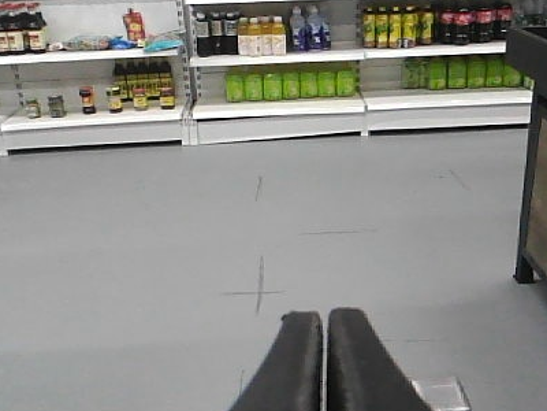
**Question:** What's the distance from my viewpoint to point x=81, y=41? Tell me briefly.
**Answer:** Roughly 353 cm from the viewpoint.

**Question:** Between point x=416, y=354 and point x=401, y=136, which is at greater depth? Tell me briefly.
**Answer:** Point x=401, y=136 is farther.

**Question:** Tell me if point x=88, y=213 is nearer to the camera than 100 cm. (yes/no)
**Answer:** no

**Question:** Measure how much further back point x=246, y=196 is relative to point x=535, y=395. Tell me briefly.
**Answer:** I'd say 128 cm.

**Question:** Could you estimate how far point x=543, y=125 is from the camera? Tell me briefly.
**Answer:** It's roughly 177 cm from the lens.

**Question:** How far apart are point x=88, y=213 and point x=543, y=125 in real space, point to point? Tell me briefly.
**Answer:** Roughly 180 cm in a straight line.

